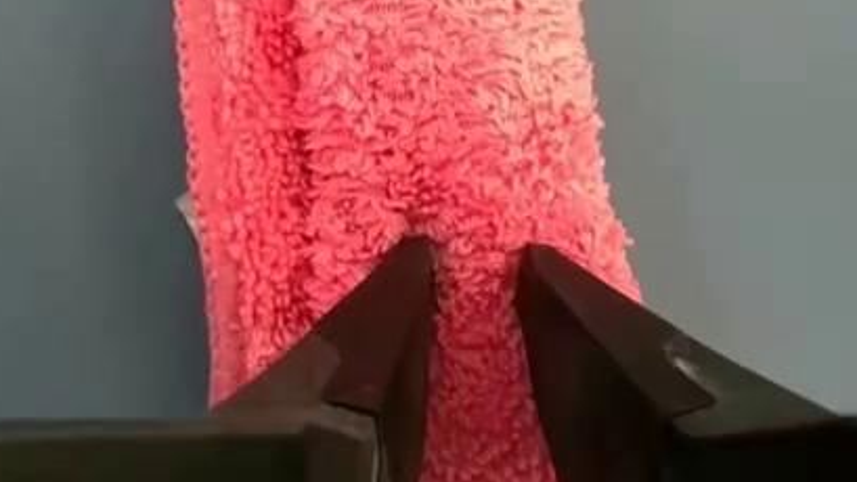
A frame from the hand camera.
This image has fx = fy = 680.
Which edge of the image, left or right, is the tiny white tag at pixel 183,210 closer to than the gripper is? left
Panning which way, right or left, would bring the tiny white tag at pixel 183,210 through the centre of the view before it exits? left
